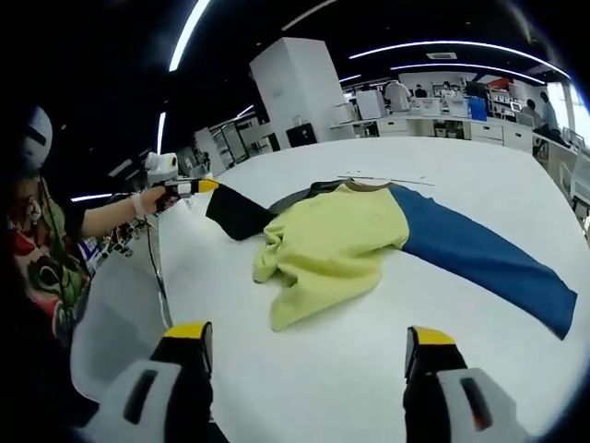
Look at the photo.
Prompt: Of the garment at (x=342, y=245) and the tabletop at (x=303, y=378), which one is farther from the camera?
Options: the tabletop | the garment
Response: the garment

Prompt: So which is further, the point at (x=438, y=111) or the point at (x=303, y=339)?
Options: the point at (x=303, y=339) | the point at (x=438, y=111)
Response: the point at (x=438, y=111)

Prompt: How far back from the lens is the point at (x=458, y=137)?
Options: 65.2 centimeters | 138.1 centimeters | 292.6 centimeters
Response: 292.6 centimeters

